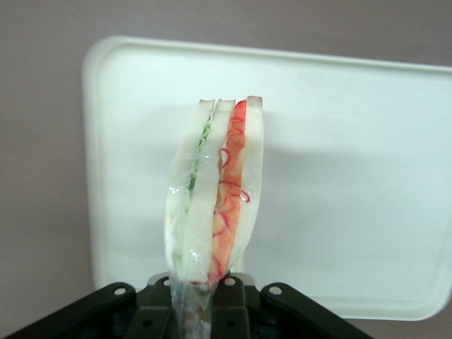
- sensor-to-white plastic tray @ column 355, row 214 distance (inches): 11
